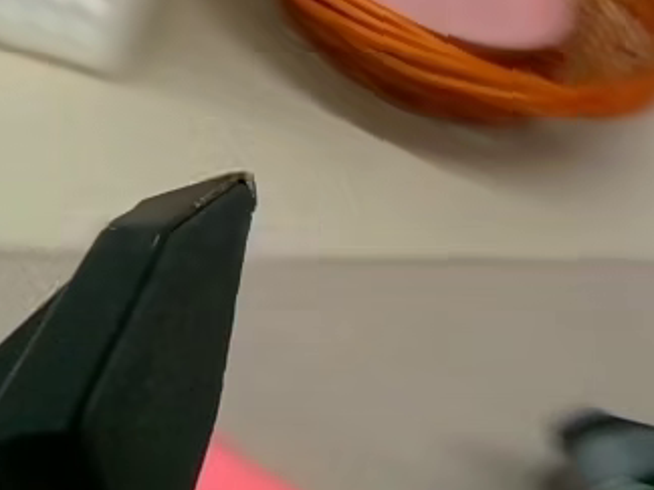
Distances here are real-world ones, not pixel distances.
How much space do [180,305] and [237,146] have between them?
10.54 inches

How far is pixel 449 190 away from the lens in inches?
14.50

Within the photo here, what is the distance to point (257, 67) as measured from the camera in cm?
37.7

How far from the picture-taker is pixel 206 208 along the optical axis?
8.8 centimetres

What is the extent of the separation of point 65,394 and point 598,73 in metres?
0.396

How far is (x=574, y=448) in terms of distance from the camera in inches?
8.79

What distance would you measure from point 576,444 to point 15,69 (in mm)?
253

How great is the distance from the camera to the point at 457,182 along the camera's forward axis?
0.373 m

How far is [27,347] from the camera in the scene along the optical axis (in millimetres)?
69

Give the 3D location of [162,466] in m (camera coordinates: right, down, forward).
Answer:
(-0.014, 0.020, 0.077)

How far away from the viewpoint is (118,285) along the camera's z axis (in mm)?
73

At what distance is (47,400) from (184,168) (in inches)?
10.58

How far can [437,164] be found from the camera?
377mm

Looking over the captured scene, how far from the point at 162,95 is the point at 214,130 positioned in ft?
0.089

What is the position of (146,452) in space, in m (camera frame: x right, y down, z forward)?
(-0.015, 0.018, 0.074)

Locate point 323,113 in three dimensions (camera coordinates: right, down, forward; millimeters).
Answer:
(-1, -62, 372)

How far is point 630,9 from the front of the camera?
0.444 meters

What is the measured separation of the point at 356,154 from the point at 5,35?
14.9cm
